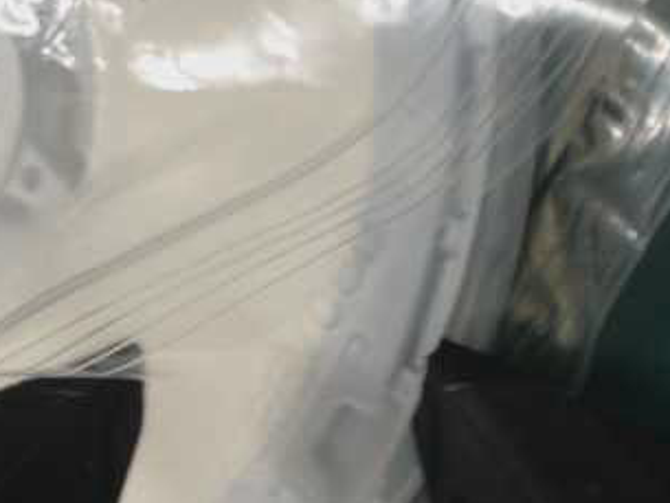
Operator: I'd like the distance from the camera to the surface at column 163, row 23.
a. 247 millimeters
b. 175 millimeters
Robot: b. 175 millimeters
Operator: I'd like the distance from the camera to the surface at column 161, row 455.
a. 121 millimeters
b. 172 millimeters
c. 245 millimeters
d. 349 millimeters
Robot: b. 172 millimeters
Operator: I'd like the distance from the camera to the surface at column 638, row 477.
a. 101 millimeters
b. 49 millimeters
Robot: a. 101 millimeters
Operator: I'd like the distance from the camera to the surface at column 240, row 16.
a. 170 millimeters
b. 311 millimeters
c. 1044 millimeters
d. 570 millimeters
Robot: a. 170 millimeters
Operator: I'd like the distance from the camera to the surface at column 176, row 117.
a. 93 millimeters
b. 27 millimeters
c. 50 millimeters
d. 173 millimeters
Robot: d. 173 millimeters
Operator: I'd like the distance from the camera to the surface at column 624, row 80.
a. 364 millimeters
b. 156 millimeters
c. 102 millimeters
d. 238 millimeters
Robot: b. 156 millimeters
